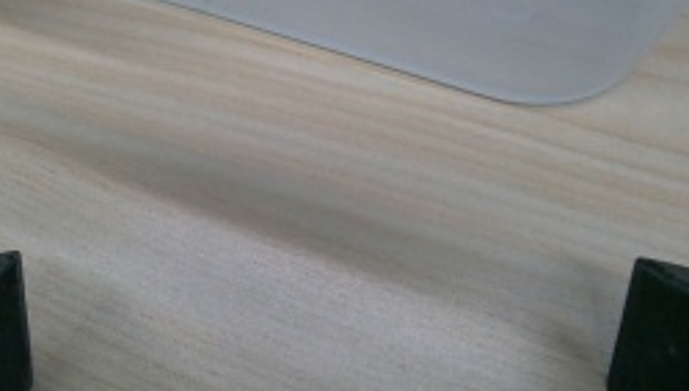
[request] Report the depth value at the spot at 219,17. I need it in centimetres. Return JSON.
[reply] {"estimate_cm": 13.5}
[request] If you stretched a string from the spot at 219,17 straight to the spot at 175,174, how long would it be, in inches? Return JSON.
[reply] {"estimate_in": 1.7}
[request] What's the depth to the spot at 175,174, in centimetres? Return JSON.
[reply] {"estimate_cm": 11.4}
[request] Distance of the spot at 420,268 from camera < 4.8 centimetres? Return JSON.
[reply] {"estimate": false}
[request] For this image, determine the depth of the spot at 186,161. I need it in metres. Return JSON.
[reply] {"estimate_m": 0.116}
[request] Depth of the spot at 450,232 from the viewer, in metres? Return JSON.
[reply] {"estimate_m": 0.116}
